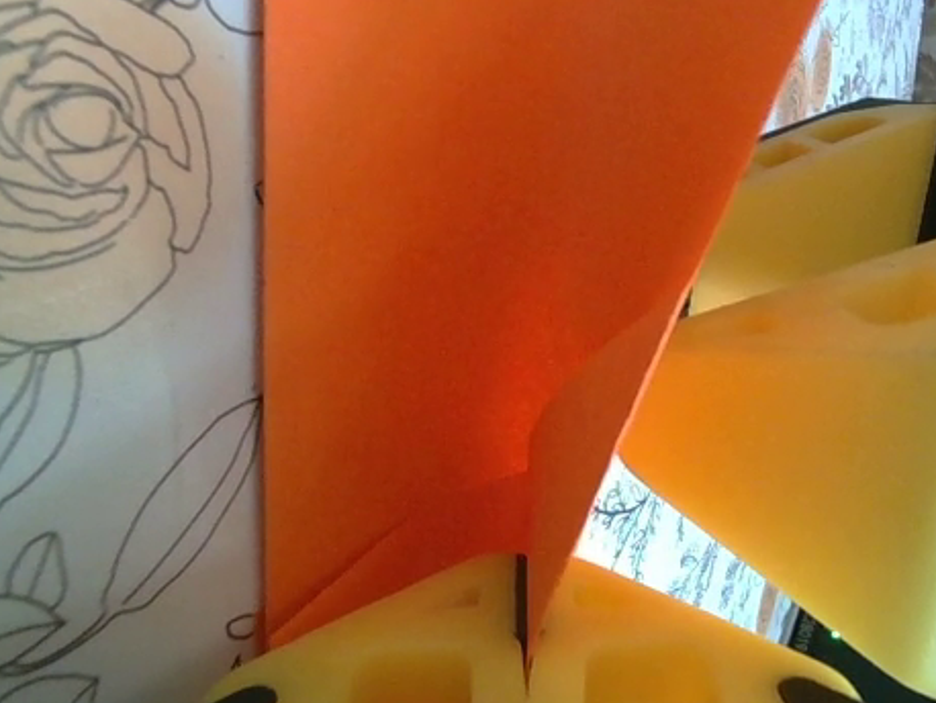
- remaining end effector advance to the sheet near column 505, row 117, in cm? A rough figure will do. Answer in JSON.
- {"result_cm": 1}
